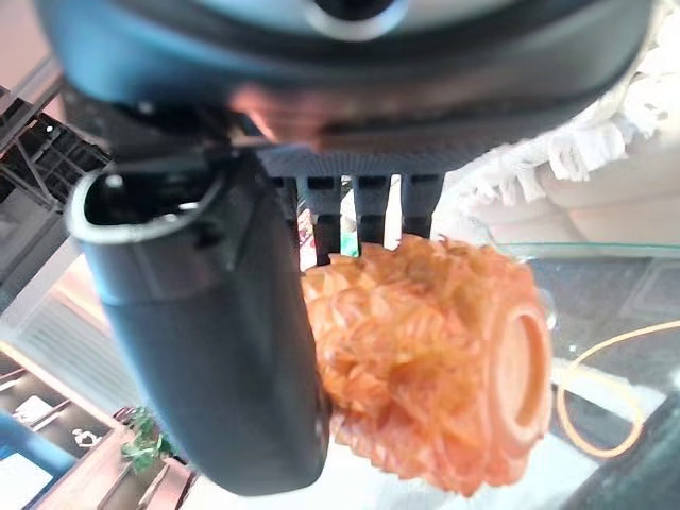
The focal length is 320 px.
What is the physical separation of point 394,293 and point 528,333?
42mm

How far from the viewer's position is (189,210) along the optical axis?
5.1cm

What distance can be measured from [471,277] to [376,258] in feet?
0.108

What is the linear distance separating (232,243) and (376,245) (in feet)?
0.249

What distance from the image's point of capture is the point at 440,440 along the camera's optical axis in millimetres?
87

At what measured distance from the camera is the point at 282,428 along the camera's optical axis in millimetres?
75

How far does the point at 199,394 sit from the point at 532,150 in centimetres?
58.9

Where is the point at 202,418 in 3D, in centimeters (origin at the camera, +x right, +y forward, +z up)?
(-2.8, 6.7, -3.2)

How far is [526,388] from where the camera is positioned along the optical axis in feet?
0.312

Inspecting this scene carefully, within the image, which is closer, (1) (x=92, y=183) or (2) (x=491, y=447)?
(1) (x=92, y=183)

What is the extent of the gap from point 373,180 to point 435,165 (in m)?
0.046

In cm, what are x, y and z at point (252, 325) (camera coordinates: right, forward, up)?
(-1.6, 6.1, -1.2)

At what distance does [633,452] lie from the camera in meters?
0.200

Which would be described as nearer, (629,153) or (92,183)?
(92,183)

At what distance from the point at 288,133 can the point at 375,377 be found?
0.069 m

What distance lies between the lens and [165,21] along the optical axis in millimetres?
40

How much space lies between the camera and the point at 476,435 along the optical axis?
86 mm

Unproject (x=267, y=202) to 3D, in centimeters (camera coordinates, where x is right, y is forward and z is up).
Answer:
(-1.3, 6.0, 1.2)

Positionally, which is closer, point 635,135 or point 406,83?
point 406,83

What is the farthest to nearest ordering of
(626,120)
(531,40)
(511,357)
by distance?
(626,120)
(511,357)
(531,40)

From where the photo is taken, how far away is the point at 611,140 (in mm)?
428

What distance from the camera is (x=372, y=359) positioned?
9.5cm

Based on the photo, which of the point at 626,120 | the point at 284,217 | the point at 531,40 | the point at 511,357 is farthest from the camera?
the point at 626,120
